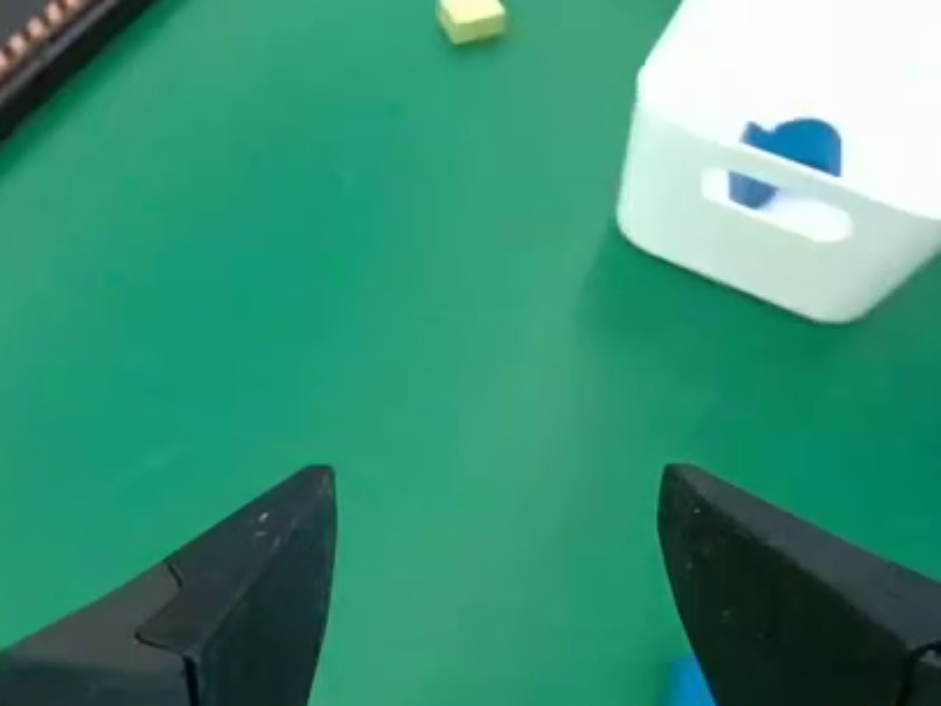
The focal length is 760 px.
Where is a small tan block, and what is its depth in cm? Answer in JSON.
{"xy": [471, 10], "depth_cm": 43.0}
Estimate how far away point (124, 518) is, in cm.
29.3
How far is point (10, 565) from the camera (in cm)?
28.2
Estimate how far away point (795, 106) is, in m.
0.398
